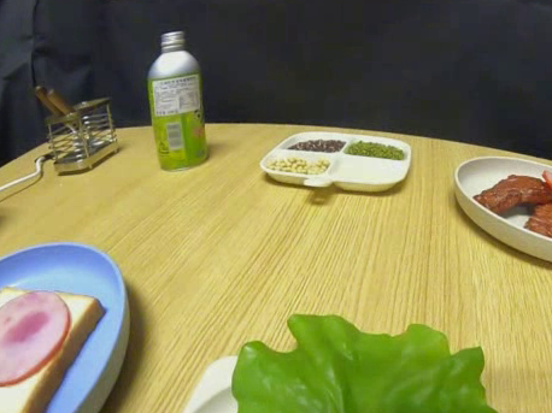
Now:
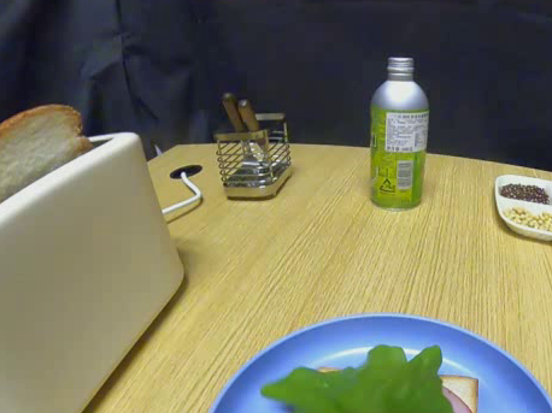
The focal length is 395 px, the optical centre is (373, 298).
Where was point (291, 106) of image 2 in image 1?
hidden
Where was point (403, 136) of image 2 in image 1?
[167, 100]
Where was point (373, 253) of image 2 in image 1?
[124, 207]
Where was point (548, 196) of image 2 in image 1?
[342, 147]
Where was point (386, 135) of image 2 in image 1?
[154, 101]
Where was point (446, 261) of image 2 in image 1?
[179, 209]
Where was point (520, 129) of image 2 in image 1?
[354, 94]
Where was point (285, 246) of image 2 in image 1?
[66, 207]
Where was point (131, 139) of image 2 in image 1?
out of view
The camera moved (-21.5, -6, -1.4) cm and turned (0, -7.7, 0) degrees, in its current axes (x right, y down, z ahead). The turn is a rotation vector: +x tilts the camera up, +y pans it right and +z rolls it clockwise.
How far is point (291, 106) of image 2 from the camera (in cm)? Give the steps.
In image 1: hidden, so can't triangulate
Depth ≈ 73.0 cm
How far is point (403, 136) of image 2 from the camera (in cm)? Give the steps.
In image 1: (167, 100)
Lens distortion: too large to triangulate
Depth ≈ 39.3 cm
